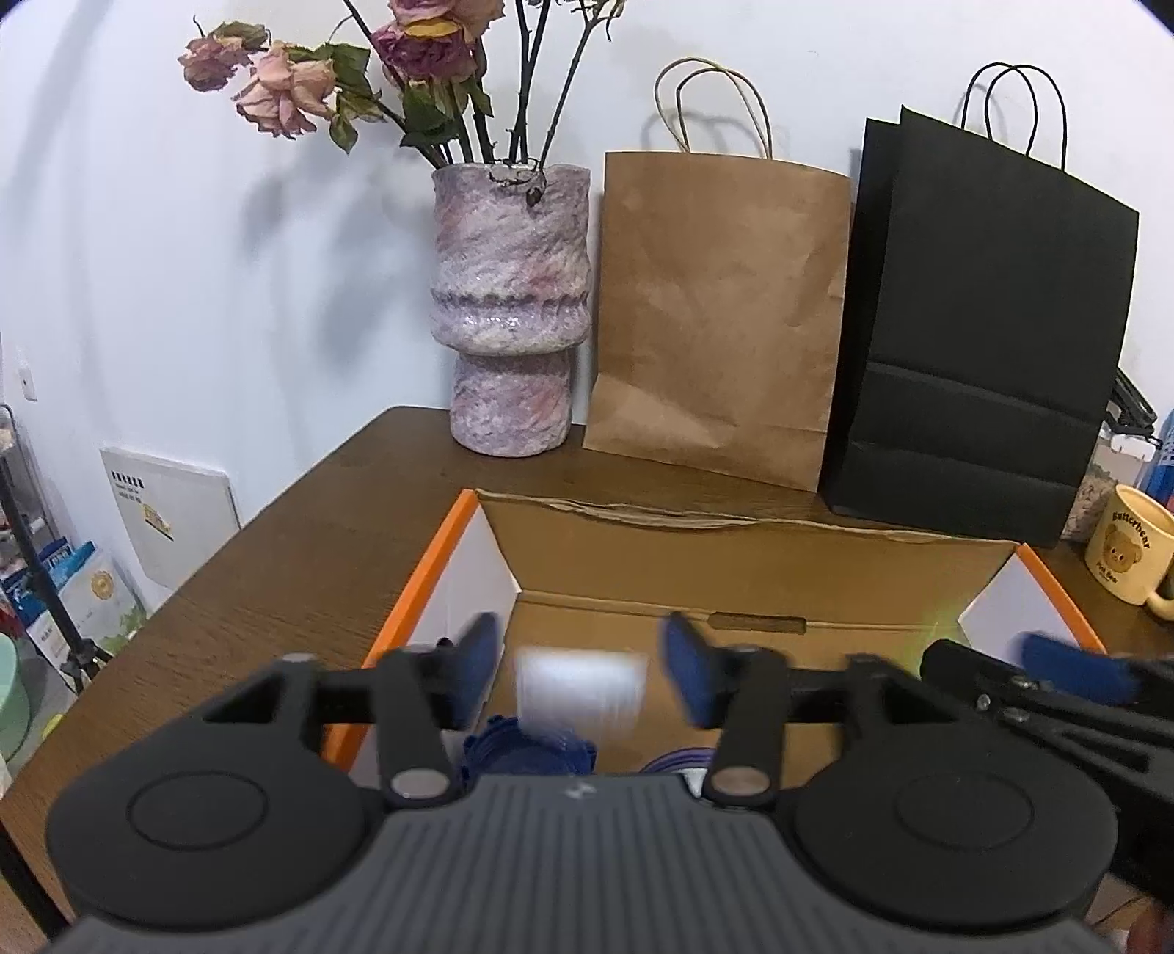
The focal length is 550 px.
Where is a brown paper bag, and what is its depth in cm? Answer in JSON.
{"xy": [723, 260], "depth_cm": 40.2}
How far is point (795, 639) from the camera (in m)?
0.292
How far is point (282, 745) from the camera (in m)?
0.060
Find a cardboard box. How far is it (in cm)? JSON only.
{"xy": [569, 574], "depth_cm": 30.1}
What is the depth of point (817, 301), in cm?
39.6
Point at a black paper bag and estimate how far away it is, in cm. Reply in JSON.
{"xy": [988, 289], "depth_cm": 31.4}
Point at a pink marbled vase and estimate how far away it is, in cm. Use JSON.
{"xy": [511, 286], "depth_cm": 38.2}
